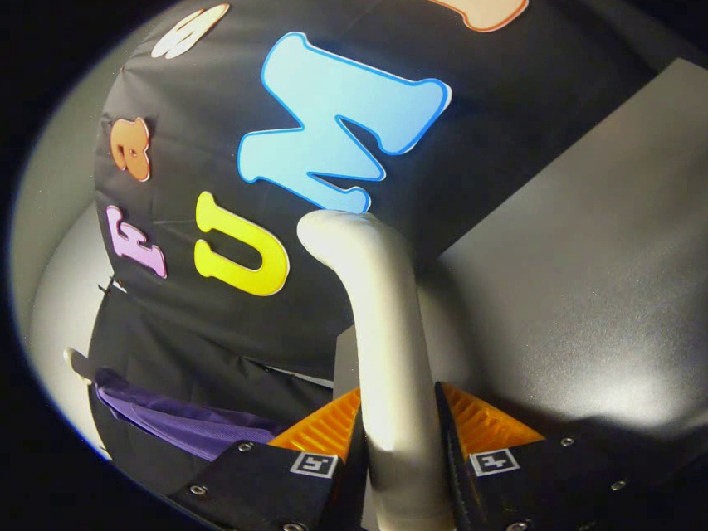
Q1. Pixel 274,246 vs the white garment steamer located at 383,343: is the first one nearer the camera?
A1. Nope.

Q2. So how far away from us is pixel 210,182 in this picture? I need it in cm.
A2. 53.6 cm.

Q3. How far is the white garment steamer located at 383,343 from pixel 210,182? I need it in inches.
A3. 23.9 in.

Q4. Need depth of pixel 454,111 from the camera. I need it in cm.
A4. 31.9 cm.

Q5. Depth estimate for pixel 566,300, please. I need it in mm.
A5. 93 mm.

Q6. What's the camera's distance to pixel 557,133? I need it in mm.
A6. 282 mm.

